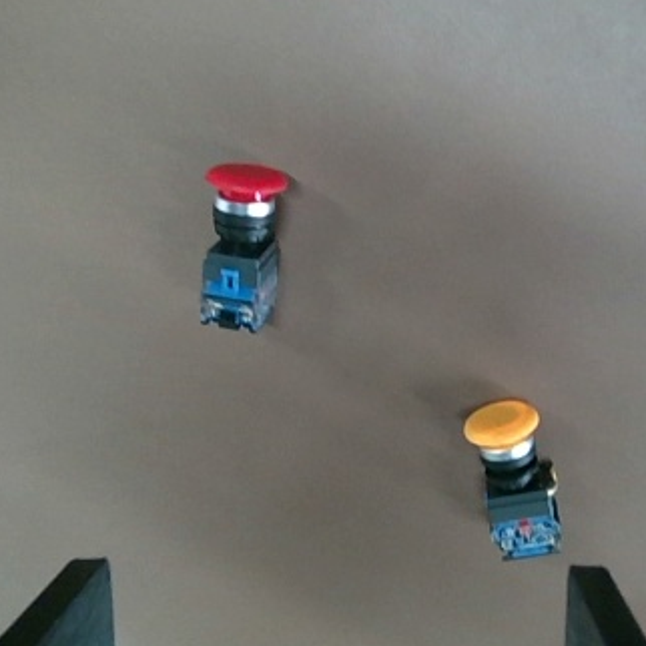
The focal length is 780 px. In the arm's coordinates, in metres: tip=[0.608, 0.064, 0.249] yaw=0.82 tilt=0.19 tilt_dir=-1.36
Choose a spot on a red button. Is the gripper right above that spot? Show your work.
Red button: at (245, 249)
Going straight down, the gripper lands at: (424, 289)
Gap right in the image ≈ -0.085 m
Gap up in the image ≈ 0.026 m
Image right, in the arm's axes = (cos(yaw), sin(yaw)) = (cos(0.82), sin(0.82)) = (0.682, 0.731)
Image up, in the arm's axes = (-sin(yaw), cos(yaw)) = (-0.731, 0.682)
Move = gap right × image right + gap up × image up = -0.085 × (0.682, 0.731) + 0.026 × (-0.731, 0.682) = (-0.077, -0.044) m
Goal = tip + move = (0.608, 0.064) + (-0.077, -0.044) = (0.531, 0.020) m
Length of the move = √((-0.077)² + (-0.044)²) = 0.089 m
Lined up (within 0.02 m)? 0.089 ≥ 0.02, so no
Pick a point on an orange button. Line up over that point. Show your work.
Orange button: at (512, 484)
Going straight down, the gripper lands at: (424, 289)
Gap right in the image ≈ 0.048 m
Gap up in the image ≈ -0.096 m
Image right, in the arm's axes = (cos(yaw), sin(yaw)) = (cos(0.82), sin(0.82)) = (0.682, 0.731)
Image up, in the arm's axes = (-sin(yaw), cos(yaw)) = (-0.731, 0.682)
Move = gap right × image right + gap up × image up = 0.048 × (0.682, 0.731) + (-0.096) × (-0.731, 0.682) = (0.103, -0.030) m
Goal = tip + move = (0.608, 0.064) + (0.103, -0.030) = (0.711, 0.034) m
Length of the move = √(0.103² + (-0.030)²) = 0.107 m
Lined up to begin with (within 0.02 m)? 0.107 ≥ 0.02, so no
